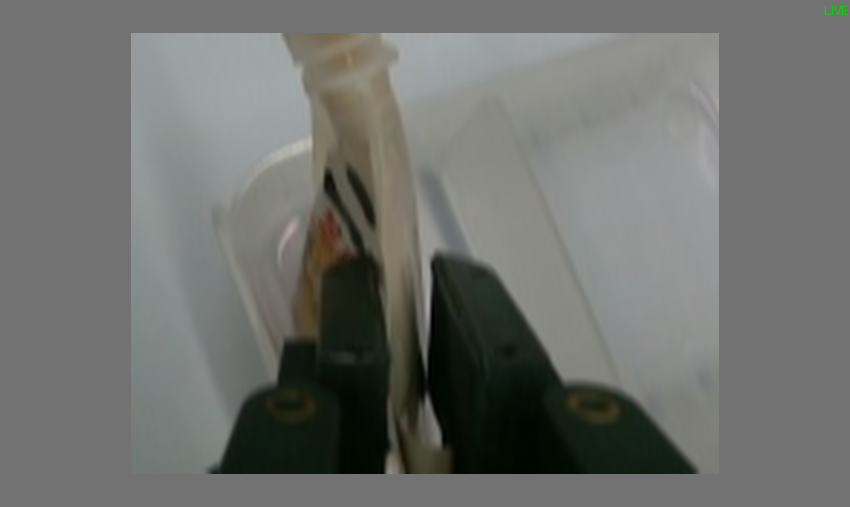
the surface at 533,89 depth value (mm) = 275
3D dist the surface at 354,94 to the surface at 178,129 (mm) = 171
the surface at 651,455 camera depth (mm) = 65
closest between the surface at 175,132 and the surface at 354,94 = surface at 354,94
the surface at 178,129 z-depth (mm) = 236
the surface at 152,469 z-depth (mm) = 210
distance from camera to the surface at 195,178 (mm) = 234
